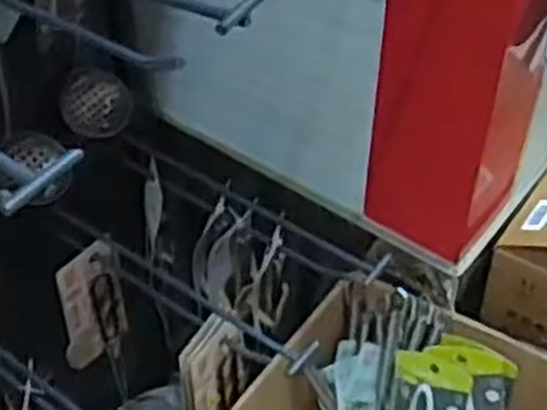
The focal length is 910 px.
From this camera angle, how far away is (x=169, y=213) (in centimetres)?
105.0

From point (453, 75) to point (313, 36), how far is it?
124mm

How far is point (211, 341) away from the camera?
29.30 inches

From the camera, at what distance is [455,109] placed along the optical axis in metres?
0.726

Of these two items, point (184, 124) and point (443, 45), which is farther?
point (184, 124)

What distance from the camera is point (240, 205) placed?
857 mm

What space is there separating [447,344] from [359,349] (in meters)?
0.093

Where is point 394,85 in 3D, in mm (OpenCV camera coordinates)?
(100, -99, 751)

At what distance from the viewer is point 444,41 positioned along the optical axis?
688 mm

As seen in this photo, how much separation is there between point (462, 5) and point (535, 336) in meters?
0.370

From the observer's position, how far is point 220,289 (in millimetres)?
891

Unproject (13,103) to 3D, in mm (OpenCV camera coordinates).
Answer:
(-221, -86, 771)

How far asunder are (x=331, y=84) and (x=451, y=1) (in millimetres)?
145

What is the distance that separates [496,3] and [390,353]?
0.370 metres

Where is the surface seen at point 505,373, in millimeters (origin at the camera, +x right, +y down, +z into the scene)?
(210, 152, 826)

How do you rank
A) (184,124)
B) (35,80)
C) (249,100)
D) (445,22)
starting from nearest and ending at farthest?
1. (445,22)
2. (35,80)
3. (249,100)
4. (184,124)

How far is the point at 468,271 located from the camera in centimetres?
84.4

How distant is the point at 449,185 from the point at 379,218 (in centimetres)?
9.3

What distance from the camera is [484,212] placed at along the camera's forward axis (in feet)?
2.910

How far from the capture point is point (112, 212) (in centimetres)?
96.4

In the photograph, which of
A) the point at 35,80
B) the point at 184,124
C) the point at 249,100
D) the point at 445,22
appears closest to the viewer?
the point at 445,22

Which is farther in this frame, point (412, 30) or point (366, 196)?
point (366, 196)

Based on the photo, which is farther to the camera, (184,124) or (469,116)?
(184,124)
